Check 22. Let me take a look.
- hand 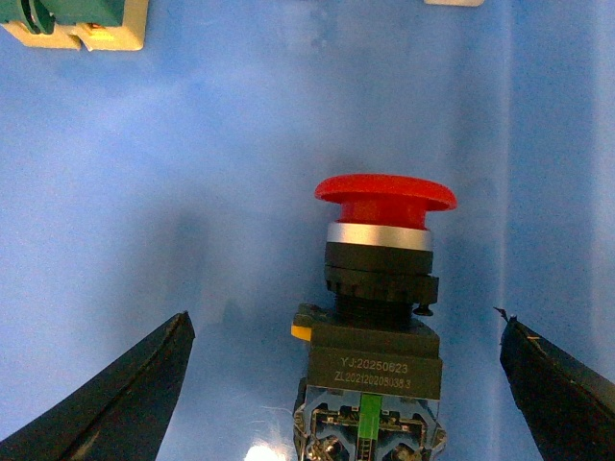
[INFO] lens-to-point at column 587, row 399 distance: 7.3 centimetres
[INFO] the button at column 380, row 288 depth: 9.3 centimetres
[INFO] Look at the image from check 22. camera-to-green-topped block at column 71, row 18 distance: 11.7 centimetres
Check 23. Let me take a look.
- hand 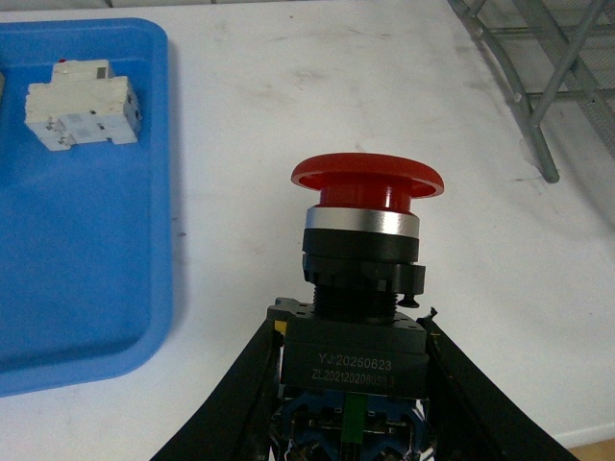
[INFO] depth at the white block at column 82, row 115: 30.5 centimetres
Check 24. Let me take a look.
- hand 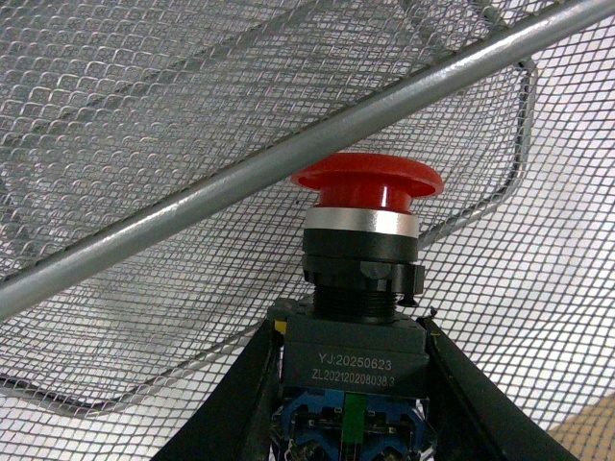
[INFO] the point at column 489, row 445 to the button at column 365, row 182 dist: 5.4 centimetres
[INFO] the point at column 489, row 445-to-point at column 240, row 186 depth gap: 2.5 centimetres
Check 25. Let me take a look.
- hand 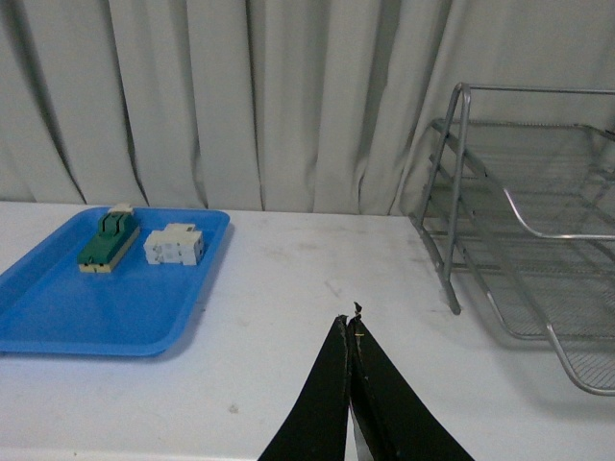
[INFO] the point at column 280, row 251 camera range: 61.8 centimetres
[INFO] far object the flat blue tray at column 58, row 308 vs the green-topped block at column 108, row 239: the green-topped block
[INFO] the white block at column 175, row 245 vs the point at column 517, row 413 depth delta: 17.8 centimetres
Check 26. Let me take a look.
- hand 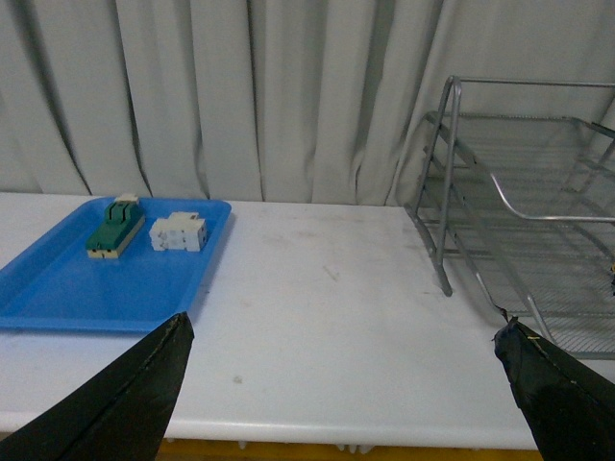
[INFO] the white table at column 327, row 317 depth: 48.6 centimetres
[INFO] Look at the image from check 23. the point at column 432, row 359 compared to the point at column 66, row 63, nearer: the point at column 432, row 359
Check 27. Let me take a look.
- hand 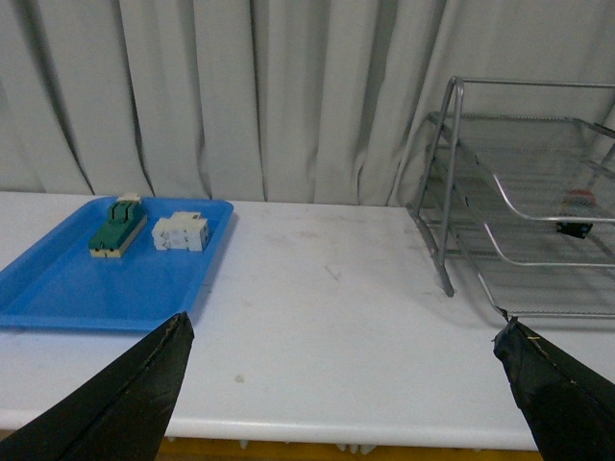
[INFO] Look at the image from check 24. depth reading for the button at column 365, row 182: 8.5 centimetres
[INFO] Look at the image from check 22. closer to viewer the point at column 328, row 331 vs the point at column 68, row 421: the point at column 68, row 421
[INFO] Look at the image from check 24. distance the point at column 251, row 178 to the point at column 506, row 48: 6.3 centimetres
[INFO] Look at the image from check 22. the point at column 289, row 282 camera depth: 12.5 centimetres
